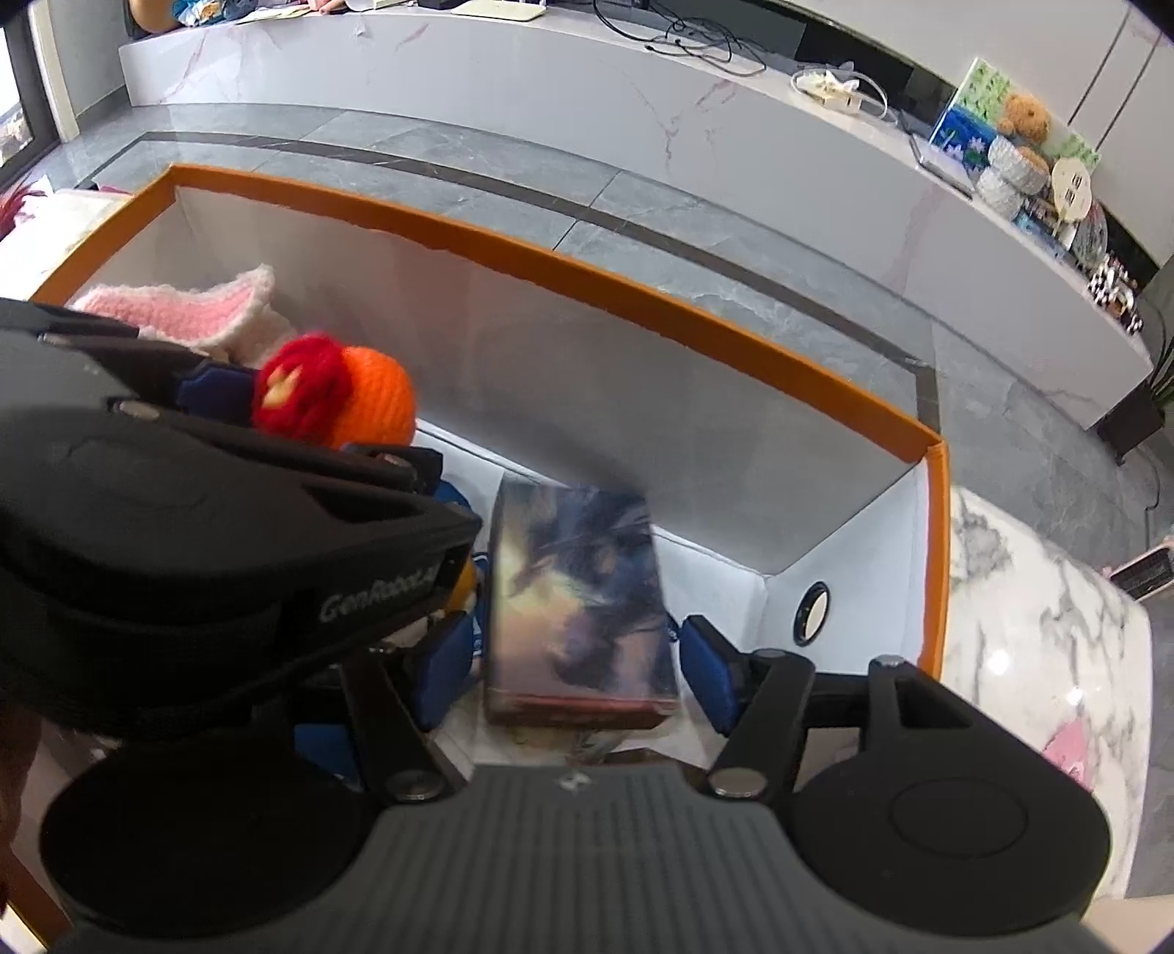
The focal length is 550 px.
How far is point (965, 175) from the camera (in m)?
0.855
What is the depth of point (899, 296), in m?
1.070
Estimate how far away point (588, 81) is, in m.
0.927
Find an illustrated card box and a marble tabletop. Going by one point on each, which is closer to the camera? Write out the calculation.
Illustrated card box: at (580, 588), depth ≈ 17.7 cm
Marble tabletop: at (1028, 646), depth ≈ 23.8 cm
Comparison: 17.7 < 23.8
Closer to the camera: illustrated card box
